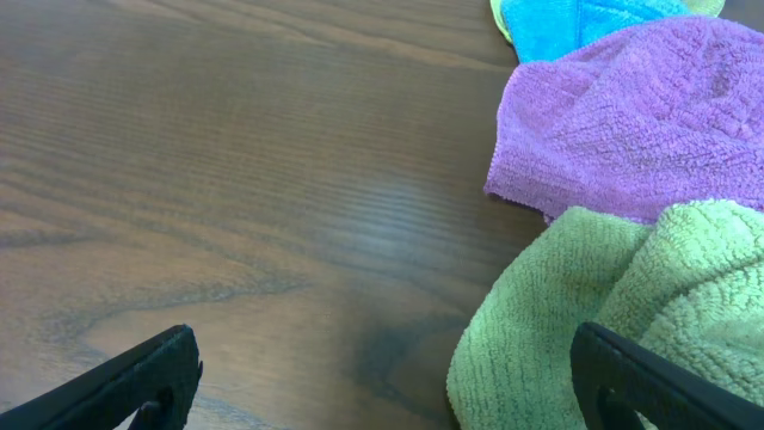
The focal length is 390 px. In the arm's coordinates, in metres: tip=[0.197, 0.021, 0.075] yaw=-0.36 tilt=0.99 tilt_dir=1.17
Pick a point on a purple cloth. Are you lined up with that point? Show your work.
Purple cloth: pixel (633, 120)
Where the gripper would land if it went straight down: (366, 397)
Offset right in the picture ~ 0.125 m
Offset up in the picture ~ 0.116 m
Picture right, in the arm's axes = (cos(yaw), sin(yaw)) = (cos(-0.36), sin(-0.36)) = (0.936, -0.352)
Picture up, in the arm's axes = (-sin(yaw), cos(yaw)) = (0.352, 0.936)
Move = offset right * picture right + offset up * picture up = 0.125 * (0.936, -0.352) + 0.116 * (0.352, 0.936) = (0.158, 0.065) m
New position = tip + move = (0.197, 0.021) + (0.158, 0.065) = (0.355, 0.086) m
Distance to move = sqrt(0.158**2 + 0.065**2) = 0.171 m
Lined up (within 0.02 m)? 0.171 >= 0.02, so no
